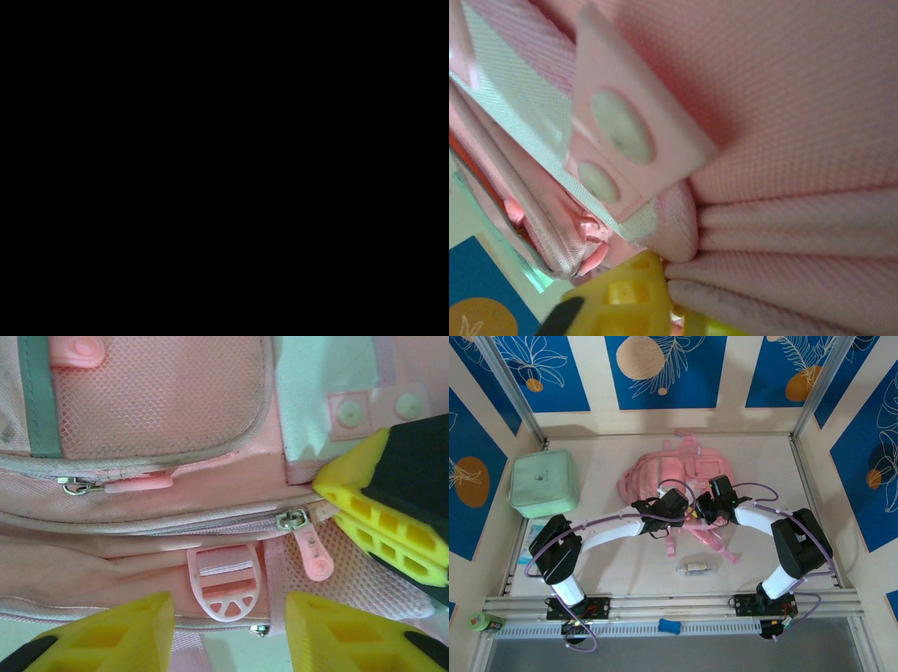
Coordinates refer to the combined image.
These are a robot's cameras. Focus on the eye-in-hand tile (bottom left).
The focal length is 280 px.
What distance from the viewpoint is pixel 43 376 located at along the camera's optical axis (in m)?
0.109

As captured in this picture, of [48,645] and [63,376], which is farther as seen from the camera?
[63,376]

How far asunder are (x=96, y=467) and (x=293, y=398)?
0.092m

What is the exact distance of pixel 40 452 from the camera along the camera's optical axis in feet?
0.354

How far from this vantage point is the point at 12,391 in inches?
4.24

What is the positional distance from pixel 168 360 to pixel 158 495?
0.061m

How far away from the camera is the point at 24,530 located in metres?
0.119

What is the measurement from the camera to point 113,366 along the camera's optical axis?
0.117m

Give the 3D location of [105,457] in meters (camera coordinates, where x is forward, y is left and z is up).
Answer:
(0.110, 0.048, 0.018)

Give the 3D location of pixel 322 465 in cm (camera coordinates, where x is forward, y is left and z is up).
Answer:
(12.8, -4.5, 1.8)

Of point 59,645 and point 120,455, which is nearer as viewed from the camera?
point 59,645

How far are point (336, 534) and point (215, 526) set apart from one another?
0.060 meters

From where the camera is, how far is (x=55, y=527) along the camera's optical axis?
11.7 centimetres

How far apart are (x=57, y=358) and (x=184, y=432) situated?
0.059 meters

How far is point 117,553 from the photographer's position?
122 millimetres

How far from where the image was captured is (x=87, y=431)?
0.368 feet

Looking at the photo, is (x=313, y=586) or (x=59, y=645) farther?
(x=313, y=586)
